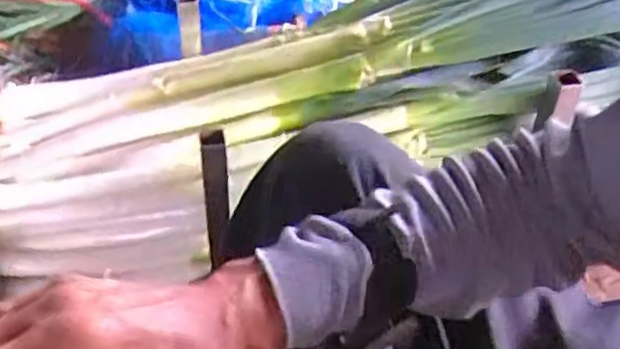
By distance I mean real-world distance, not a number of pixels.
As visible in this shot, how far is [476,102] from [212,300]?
441mm

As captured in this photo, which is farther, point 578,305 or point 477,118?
point 477,118

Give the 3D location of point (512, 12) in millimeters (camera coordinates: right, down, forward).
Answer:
(211, -168, 667)

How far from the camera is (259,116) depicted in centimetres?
70.0

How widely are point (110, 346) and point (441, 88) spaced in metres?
0.48

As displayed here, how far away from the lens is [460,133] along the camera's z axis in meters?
0.68

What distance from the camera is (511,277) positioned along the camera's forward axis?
0.38m

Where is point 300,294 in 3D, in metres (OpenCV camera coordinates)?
(-0.004, 0.059, 0.320)

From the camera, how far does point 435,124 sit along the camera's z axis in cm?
67.0

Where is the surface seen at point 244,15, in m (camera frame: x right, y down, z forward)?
(-0.129, -0.317, 1.291)

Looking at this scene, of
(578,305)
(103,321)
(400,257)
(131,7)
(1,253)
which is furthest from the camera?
(131,7)

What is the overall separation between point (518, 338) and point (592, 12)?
14.49 inches

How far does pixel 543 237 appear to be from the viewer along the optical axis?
14.49 inches

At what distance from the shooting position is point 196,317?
294 mm

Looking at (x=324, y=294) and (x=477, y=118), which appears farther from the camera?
(x=477, y=118)

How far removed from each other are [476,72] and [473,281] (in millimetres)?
347

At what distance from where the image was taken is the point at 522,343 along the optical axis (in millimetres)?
469

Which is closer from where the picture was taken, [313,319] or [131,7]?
[313,319]

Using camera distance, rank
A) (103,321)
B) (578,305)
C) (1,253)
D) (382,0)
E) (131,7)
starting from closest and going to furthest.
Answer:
1. (103,321)
2. (578,305)
3. (1,253)
4. (382,0)
5. (131,7)

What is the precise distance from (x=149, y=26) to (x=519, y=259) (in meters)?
0.98

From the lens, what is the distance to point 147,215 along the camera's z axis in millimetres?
686

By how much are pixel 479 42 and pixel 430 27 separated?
5.5 centimetres

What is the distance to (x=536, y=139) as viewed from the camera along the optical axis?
15.70 inches
